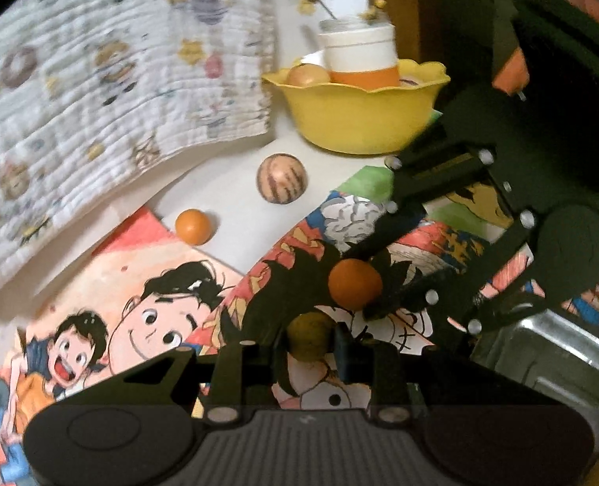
depth from camera for the spot at (455, 139)
Give it in meters. Just the number.
0.137

How much distance lies between the spot at (263, 87) and the spot at (252, 238), point to point (meters)? Just the number.
0.188

Camera distance of the spot at (243, 144) (meters)? Just the number.
0.353

Is the spot at (354, 192) in front of the spot at (397, 341), as seen from the camera?
no

